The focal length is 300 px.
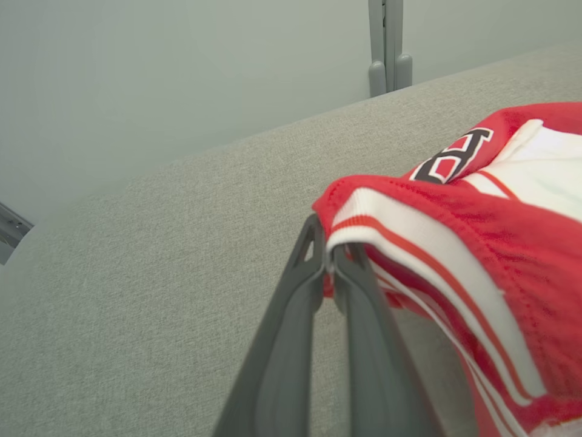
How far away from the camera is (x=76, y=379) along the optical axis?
22.3 cm

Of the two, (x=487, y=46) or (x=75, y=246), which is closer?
(x=75, y=246)

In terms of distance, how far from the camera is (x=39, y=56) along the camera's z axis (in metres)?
0.549

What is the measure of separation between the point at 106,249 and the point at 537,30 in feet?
3.274

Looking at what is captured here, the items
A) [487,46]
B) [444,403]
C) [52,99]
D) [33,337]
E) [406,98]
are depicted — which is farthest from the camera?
[487,46]

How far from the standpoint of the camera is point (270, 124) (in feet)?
2.407

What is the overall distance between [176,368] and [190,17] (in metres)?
0.595

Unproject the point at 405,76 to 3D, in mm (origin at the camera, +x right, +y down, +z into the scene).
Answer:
(279, -350, 690)

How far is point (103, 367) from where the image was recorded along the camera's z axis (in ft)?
0.729

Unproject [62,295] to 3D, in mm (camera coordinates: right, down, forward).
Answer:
(-207, 70, 281)

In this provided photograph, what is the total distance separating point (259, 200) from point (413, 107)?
208 mm

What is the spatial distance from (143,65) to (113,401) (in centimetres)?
60.2

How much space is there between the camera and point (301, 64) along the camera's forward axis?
0.641m

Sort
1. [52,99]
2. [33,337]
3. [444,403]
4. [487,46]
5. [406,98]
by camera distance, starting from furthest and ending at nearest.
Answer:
[487,46]
[52,99]
[406,98]
[33,337]
[444,403]

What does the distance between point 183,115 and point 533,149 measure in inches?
26.71

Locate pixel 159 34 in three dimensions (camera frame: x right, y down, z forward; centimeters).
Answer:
(-24.8, -34.6, 56.0)

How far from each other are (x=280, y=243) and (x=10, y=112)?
706 millimetres

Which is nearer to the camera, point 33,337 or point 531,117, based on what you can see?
point 531,117

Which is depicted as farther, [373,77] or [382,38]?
[373,77]

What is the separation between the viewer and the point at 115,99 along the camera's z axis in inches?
24.92

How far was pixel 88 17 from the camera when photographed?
521 millimetres

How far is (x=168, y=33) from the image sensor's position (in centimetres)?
56.0

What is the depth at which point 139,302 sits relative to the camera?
0.249m
